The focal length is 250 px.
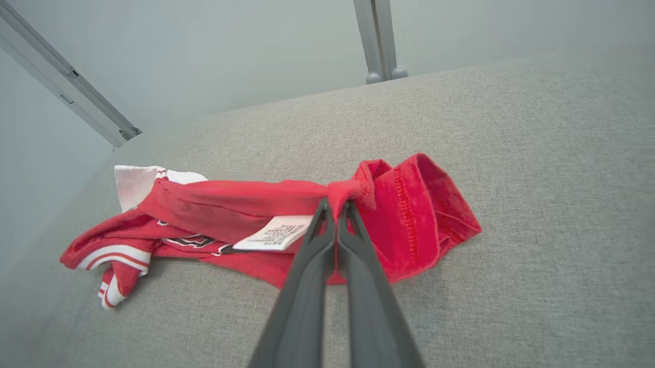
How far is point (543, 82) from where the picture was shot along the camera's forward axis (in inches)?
11.16

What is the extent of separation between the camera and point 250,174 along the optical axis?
32.4 cm

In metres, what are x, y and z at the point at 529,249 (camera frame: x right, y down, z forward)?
(0.145, 0.048, 0.177)

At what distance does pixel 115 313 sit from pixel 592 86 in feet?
1.872

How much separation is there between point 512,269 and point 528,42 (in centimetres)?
59.9

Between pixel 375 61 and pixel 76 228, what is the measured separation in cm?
70.4

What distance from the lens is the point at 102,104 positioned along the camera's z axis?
2.999ft

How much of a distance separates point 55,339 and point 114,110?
96.6cm

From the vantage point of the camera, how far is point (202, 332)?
8.61 inches

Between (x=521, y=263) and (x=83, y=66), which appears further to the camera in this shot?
(x=83, y=66)

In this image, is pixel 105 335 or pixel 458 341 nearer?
pixel 458 341

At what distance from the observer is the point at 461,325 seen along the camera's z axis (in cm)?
16.4

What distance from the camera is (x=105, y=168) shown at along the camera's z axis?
0.522m

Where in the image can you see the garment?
[246, 209]

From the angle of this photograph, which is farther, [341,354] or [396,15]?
[396,15]

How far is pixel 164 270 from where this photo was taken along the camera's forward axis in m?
0.272

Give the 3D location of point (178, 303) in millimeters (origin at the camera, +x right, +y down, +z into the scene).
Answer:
(-145, 118, 242)

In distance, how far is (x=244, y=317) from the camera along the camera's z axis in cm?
21.3
